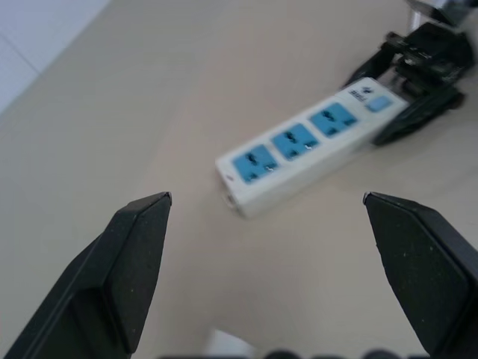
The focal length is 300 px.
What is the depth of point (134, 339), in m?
0.070
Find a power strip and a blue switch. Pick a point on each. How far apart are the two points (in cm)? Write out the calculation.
Power strip: at (271, 167), depth: about 26.8 cm
Blue switch: at (377, 105), depth: about 26.9 cm
Gap across the image: about 11.3 cm
Depth gap = 26.9 - 26.8 = 0.1 cm
Distance = sqrt(gap across the image^2 + depth gap^2) = sqrt(11.3^2 + 0.1^2) = 11.3 cm
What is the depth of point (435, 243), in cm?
6.7
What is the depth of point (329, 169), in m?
0.276
